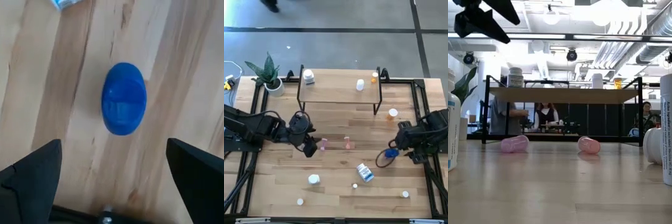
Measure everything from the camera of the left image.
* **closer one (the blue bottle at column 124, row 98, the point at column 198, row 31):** the blue bottle at column 124, row 98
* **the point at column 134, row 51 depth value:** 26.2 cm
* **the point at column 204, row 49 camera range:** 26.2 cm
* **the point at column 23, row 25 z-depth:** 25.7 cm
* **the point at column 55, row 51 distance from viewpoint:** 26.1 cm
